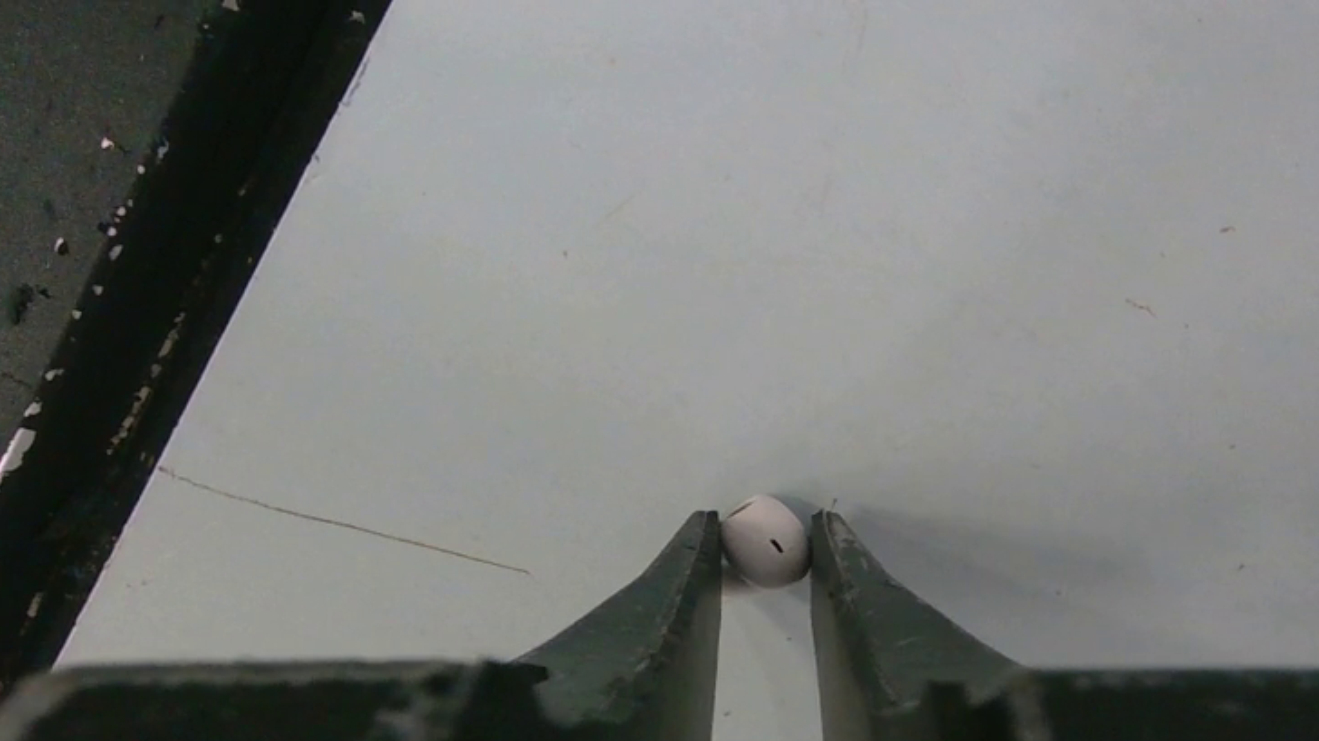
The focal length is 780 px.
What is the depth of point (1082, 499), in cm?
15.0
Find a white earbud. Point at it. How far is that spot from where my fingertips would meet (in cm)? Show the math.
Where the fingertips would meet: at (766, 528), depth ≈ 14.9 cm
White earbud: at (765, 542), depth ≈ 14.8 cm
Forward = object depth − fingertip depth = 14.8 − 14.9 = -0.1 cm
Right of the fingertips ≈ 0.0 cm
Down from the fingertips ≈ 0.3 cm
Total distance = √(forward² + right² + down²) = √((-0.1)² + 0.0² + 0.3²) = 0.3 cm
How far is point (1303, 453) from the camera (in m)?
0.147
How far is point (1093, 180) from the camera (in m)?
0.138
